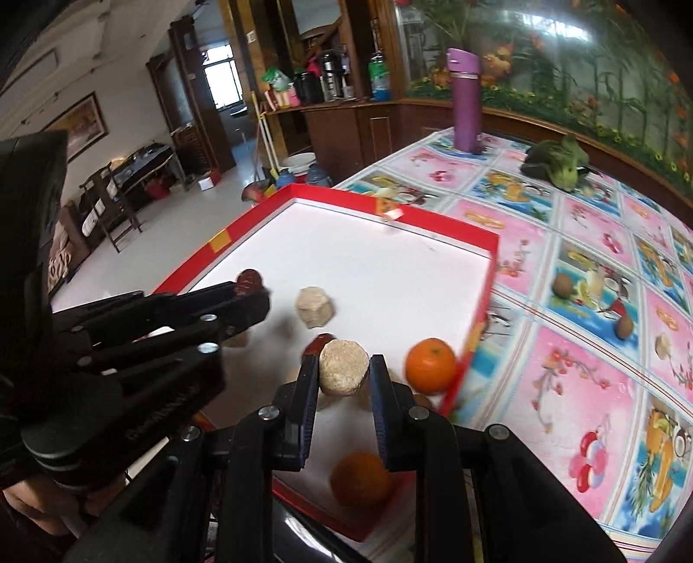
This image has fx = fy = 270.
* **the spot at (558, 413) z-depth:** 127 millimeters
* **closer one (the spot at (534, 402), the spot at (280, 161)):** The spot at (534, 402)
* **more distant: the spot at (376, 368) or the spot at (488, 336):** The spot at (488, 336)
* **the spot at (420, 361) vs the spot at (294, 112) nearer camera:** The spot at (420, 361)
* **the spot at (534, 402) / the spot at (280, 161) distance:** 2233 millimeters
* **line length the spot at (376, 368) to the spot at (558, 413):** 148 millimeters
